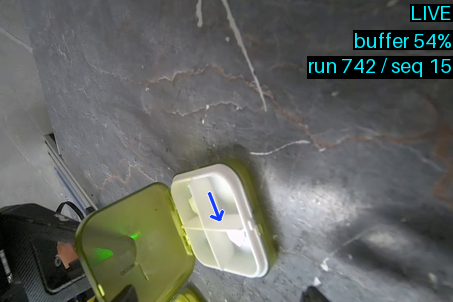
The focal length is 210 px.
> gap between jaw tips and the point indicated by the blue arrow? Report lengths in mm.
44 millimetres
